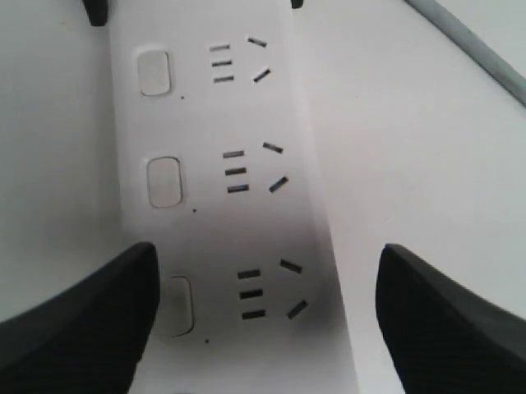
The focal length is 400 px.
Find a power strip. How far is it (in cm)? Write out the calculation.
Pixel: (219, 185)
Opposite edges: (122, 203), (319, 191)
Span in the image = sqrt((319 - 122)^2 + (203 - 191)^2) = 197 px
Physical span: about 7.0 cm
Depth = focal length * physical span / span in the image = 400 * 7.0 / 197 = 14.2 cm
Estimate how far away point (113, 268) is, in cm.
9.7
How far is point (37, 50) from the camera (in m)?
0.182
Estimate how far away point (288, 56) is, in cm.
15.2
